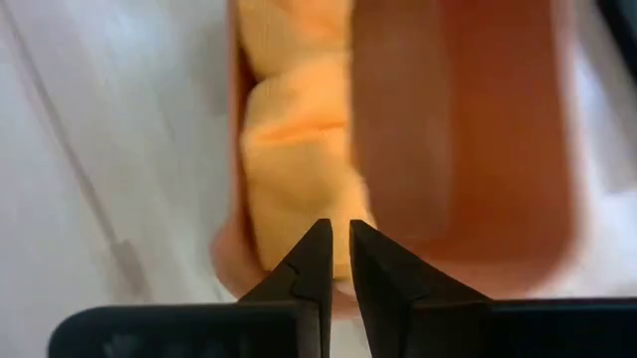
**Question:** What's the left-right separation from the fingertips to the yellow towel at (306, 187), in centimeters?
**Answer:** left: 1.5 centimeters

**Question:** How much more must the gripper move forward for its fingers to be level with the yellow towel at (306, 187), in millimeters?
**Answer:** around 34 millimeters

